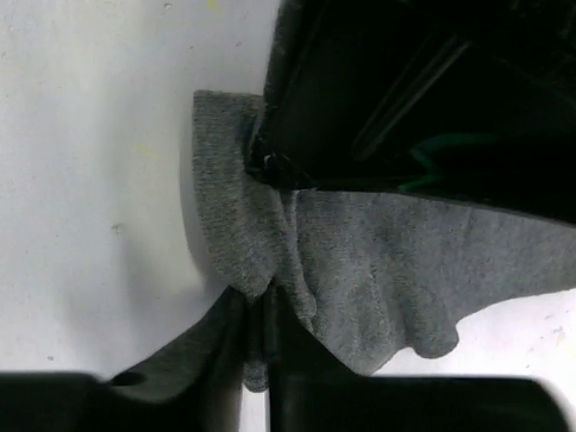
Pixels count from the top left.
Q1. Which is further off, the surface at 310,268 or the surface at 251,136?
A1. The surface at 310,268

Q2. Work out how far the surface at 337,305 is from the camera's viewpoint.
A2. 0.159 m

Q3. How far does the camera sit from the surface at 273,343?
A3. 0.094 m

Q4. Next: depth of the surface at 411,351 minus depth of the surface at 139,345.
A4. 0.050 m

Q5. The surface at 337,305 is how far from the surface at 139,345?
A5. 0.066 m

Q6. How distant is the surface at 310,268 from the surface at 251,136?
A6. 0.048 m

Q7. Give me the range from the camera to the surface at 167,319.
A7. 0.146 m

Q8. What's the length of the vector from the surface at 273,343 to the surface at 411,351?
A8. 0.119 m

